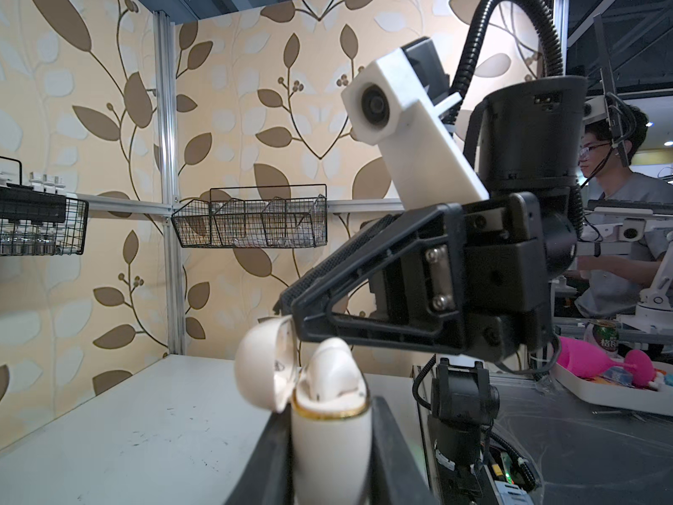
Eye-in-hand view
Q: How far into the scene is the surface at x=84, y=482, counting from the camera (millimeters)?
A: The surface at x=84, y=482 sits about 403mm away.
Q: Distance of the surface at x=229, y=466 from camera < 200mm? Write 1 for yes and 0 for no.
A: 0
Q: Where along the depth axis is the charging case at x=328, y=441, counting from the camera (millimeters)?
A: Roughly 65mm.
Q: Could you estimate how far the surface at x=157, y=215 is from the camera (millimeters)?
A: That's 812mm.
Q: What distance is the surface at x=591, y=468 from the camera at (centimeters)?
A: Close to 42.1cm.
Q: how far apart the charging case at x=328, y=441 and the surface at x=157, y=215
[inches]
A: Somewhere around 36.3in.
